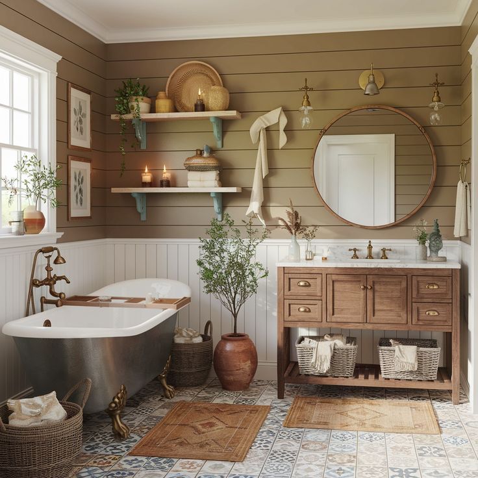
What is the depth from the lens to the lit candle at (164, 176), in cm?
473.0
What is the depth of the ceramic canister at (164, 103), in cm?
466.8
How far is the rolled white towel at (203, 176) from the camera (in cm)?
460.5
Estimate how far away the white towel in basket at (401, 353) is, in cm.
403.1
